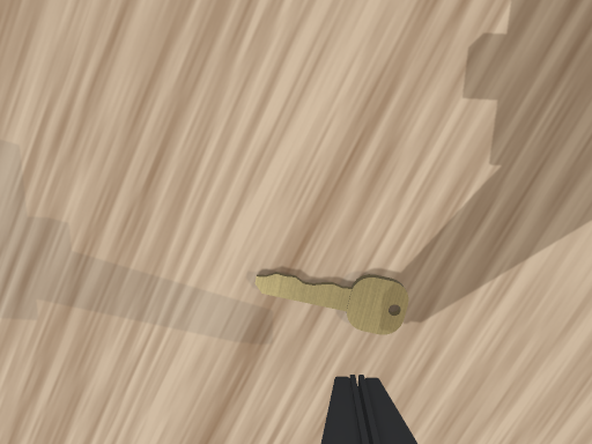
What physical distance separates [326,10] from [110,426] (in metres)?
0.161

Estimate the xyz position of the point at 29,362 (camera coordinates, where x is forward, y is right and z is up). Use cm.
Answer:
(16.1, -9.6, -5.0)

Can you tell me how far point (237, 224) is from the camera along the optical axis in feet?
0.483

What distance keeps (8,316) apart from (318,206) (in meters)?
0.115

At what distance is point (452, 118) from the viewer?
138 millimetres

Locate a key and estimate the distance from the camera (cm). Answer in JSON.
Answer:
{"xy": [353, 300], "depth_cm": 14.8}

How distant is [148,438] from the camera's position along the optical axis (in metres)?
0.166

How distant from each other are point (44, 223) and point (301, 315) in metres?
0.091

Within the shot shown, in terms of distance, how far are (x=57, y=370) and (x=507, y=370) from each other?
159 mm

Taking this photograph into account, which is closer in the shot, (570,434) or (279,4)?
(279,4)

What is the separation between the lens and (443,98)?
0.136m

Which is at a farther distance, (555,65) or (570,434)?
(570,434)

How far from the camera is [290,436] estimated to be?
163 millimetres

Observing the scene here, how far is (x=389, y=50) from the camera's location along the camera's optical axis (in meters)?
0.134

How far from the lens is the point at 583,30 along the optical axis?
0.131 metres

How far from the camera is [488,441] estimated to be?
0.526 ft

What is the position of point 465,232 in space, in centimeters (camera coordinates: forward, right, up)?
(14.5, 5.5, -0.4)
